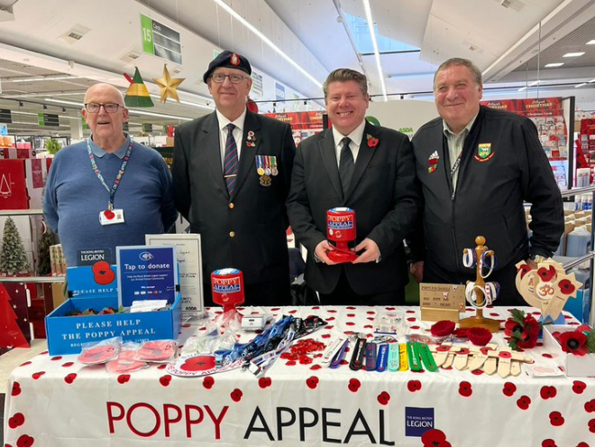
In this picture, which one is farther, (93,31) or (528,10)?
(93,31)

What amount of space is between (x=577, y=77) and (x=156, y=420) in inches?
761

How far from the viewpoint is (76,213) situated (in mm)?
2350

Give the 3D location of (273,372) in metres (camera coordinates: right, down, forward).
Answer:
(-0.07, 0.46, 1.49)

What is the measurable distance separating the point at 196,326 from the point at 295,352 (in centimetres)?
51

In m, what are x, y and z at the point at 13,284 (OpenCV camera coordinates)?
(-2.46, 0.53, 4.22)

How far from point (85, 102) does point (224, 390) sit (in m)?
1.66

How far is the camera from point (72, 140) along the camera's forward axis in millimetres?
16164

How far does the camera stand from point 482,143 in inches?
84.8

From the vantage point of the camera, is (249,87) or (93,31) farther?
(93,31)

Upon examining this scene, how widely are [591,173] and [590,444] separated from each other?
6.68 metres

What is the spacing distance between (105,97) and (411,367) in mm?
1875

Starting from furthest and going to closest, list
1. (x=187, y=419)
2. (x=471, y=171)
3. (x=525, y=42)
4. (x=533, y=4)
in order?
(x=525, y=42), (x=533, y=4), (x=471, y=171), (x=187, y=419)

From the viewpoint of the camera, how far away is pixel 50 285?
4396mm

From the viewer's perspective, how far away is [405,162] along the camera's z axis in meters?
2.26

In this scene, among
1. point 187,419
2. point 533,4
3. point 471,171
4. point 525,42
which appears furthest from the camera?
point 525,42

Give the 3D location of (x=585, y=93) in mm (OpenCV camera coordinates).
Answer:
(13055, -5883, 21685)

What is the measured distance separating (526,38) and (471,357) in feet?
31.6

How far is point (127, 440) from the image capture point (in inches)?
60.7

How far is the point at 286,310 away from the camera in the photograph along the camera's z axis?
6.83 feet

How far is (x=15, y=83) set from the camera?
547 inches

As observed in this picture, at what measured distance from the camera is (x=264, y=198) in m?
2.39

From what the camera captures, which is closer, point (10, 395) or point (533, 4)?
point (10, 395)
